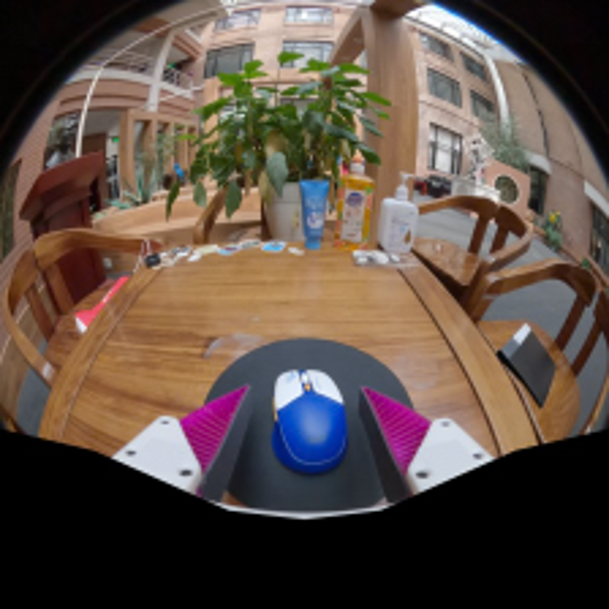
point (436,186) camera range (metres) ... 5.074
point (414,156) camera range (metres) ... 1.269
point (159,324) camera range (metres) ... 0.312
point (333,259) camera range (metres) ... 0.504
